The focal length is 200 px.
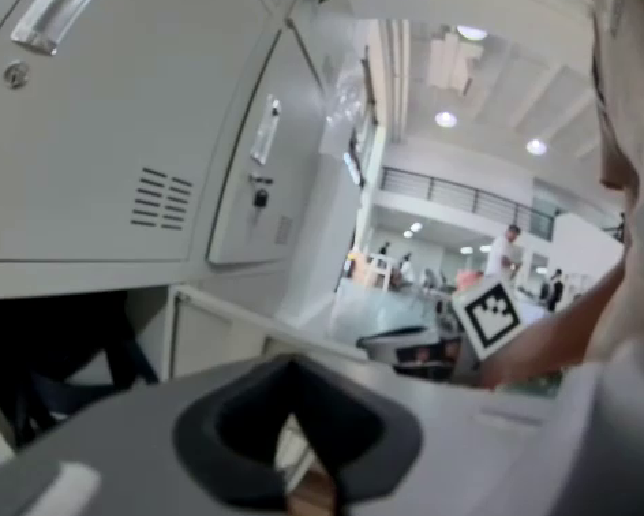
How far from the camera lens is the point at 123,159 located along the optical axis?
12.5 cm

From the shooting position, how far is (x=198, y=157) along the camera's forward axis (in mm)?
206

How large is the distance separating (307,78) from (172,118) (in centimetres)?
33.5

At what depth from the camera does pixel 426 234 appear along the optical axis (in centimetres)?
590.3

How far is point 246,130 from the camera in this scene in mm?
255

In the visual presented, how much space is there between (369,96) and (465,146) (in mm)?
3550

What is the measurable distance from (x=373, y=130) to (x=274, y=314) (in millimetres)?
6219

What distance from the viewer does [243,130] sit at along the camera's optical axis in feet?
0.831

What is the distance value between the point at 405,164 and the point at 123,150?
701.1 cm

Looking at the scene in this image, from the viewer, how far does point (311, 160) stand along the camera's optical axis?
49.1cm

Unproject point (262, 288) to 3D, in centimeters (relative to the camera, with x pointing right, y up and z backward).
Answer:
(-13.3, -7.1, -45.0)

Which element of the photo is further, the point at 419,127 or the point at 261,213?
the point at 419,127

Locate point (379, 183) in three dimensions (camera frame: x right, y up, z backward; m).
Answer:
(1.842, 2.296, -6.198)

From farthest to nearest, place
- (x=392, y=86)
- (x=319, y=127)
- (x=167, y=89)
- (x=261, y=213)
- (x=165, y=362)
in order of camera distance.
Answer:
(x=392, y=86), (x=319, y=127), (x=261, y=213), (x=165, y=362), (x=167, y=89)

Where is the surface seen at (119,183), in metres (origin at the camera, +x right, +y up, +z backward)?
(-0.185, 0.070, -0.129)

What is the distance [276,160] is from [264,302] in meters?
0.318

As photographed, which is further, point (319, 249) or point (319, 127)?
point (319, 249)

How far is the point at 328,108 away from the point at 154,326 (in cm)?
65.2

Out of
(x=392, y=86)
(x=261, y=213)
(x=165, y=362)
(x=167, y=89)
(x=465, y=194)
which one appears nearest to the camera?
(x=167, y=89)

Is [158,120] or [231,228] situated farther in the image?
[231,228]

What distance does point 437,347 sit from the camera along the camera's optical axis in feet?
0.674

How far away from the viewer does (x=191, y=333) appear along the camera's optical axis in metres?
0.237

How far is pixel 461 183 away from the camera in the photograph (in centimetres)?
541.5
